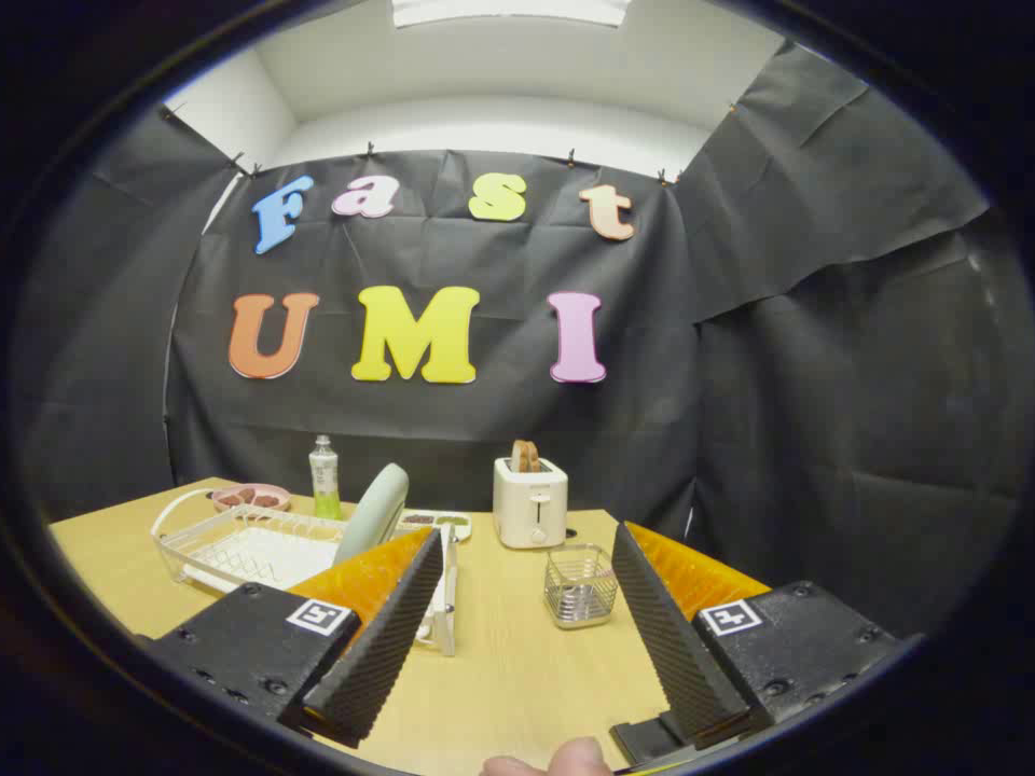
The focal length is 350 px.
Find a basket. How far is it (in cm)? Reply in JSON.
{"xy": [579, 585], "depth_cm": 33.3}
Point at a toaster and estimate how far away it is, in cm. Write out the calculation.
Pixel: (529, 500)
Edge pixels: (493, 503), (566, 503)
Span in the image = 566 − 493 = 73 px
Actual span ≈ 13.3 cm
Distance from the camera = focal length × actual span ÷ span in the image = 350 × 13.3 ÷ 73 = 63.8 cm
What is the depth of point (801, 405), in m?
0.598
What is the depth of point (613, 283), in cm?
96.7
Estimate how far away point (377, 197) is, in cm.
82.7
